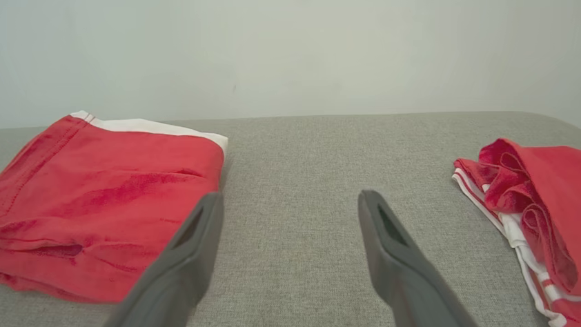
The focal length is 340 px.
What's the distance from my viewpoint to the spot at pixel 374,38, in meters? 0.580 meters from the camera.
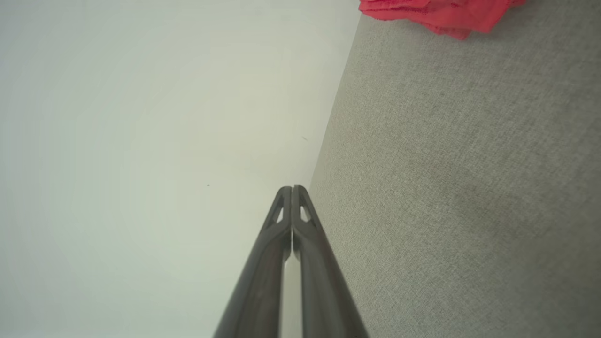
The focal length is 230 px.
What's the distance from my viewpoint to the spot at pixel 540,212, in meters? 0.114 meters from the camera.
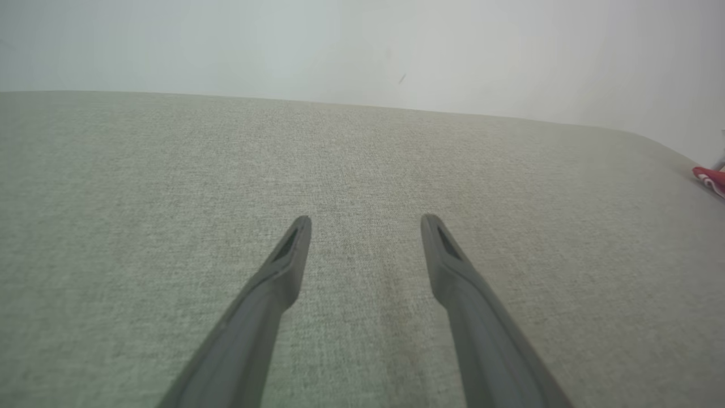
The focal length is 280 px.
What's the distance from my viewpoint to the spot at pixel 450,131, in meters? 0.299 meters from the camera.
